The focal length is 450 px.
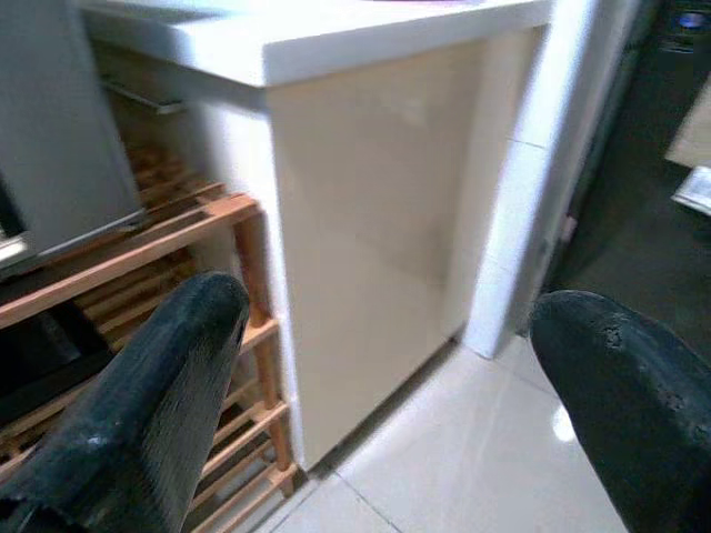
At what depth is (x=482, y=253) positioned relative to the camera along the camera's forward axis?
3.148 ft

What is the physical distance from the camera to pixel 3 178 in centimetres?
32.8

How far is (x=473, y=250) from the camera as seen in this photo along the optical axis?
0.923 m

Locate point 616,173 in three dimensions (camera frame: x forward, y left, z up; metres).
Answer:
(0.865, -0.502, 0.170)

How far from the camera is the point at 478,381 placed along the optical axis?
995 mm

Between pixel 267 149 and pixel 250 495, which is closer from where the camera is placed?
pixel 267 149

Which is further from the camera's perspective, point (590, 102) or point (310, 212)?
point (590, 102)

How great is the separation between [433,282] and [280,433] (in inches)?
15.19

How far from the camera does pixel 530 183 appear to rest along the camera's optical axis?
0.820m

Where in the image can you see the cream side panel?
(378, 211)

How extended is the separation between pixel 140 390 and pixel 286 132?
0.403 metres

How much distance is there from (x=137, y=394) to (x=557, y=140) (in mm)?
842

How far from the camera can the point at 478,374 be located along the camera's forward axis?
101.0 centimetres

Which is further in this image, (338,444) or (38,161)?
(338,444)

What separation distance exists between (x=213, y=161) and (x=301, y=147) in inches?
4.61

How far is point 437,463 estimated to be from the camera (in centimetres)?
86.7

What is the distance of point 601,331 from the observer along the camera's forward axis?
0.077 meters

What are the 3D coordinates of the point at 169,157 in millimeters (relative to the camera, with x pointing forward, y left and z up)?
(571, 237, 133)
